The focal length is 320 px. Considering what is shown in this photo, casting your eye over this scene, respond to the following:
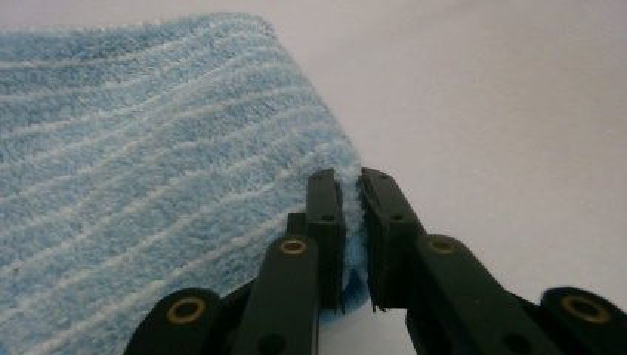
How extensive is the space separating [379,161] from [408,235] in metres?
0.094

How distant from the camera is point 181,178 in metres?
0.122

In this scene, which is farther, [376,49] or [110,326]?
[376,49]

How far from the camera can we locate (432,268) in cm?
6.3

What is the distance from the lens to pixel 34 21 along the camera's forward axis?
185 mm

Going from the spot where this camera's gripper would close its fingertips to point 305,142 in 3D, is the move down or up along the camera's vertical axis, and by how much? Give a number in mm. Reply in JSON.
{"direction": "up", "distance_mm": 21}

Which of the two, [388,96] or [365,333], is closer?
[365,333]

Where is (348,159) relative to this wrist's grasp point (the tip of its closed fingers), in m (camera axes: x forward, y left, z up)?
(0.002, -0.003, 0.014)

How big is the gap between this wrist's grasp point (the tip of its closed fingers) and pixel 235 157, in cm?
4.7

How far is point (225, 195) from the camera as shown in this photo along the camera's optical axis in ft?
0.392

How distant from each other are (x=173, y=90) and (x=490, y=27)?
21.3 cm

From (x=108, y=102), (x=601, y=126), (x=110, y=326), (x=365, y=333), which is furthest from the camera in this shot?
(x=601, y=126)

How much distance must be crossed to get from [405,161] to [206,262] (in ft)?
0.359

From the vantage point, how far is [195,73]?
156 millimetres

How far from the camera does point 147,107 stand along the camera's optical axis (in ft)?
0.477

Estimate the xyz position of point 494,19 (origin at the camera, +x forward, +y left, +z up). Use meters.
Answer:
(0.228, -0.129, 0.113)

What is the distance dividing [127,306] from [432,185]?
13.7 cm

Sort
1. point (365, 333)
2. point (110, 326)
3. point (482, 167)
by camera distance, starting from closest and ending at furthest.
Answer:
point (110, 326)
point (365, 333)
point (482, 167)

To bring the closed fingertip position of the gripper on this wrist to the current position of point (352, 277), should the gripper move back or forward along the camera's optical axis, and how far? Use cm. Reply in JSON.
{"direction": "back", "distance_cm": 2.0}

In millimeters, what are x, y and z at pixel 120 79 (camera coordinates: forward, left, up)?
(153, 93, 47)

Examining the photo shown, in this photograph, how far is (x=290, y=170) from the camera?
12.0 cm

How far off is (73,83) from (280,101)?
0.312 feet

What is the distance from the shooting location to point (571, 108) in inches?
7.66

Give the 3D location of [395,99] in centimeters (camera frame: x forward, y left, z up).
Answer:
(18.4, -4.7, 4.5)

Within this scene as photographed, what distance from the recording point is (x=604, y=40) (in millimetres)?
229

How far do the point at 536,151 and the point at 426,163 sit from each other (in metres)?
0.066

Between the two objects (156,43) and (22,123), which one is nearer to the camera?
(22,123)
